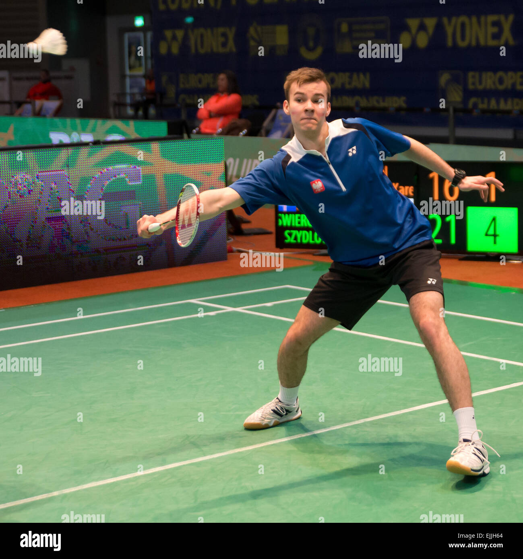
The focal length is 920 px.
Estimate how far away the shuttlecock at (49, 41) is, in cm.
693.8
